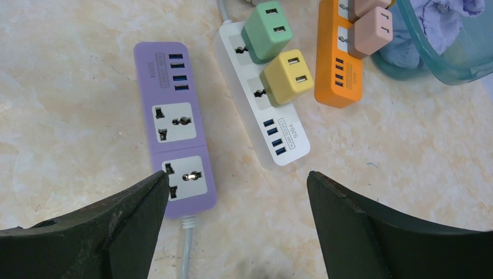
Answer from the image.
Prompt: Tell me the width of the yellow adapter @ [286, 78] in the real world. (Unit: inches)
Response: It measures about 1.8 inches.

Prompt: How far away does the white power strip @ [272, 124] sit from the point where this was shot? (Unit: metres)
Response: 0.258 metres.

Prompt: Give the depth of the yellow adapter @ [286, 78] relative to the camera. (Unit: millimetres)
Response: That's 222 millimetres.

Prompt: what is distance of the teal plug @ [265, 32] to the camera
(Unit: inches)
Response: It's roughly 8.8 inches from the lens.

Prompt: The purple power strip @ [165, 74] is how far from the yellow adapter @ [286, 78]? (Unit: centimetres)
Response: Roughly 10.9 centimetres.

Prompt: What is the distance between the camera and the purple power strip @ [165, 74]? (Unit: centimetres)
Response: About 22.6 centimetres.

